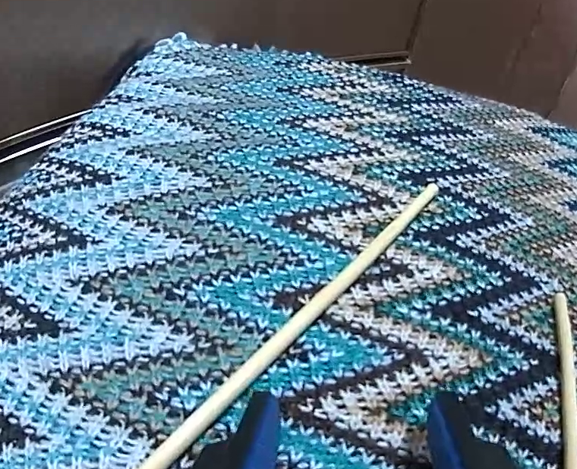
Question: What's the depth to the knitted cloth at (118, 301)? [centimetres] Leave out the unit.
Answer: 14

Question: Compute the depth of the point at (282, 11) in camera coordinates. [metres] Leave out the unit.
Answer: 0.34

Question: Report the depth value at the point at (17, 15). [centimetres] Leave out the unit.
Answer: 22

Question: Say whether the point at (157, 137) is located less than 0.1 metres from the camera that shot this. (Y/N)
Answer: N

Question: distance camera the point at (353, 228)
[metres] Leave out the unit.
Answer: 0.18

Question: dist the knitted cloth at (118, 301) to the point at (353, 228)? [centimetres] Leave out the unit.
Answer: 9

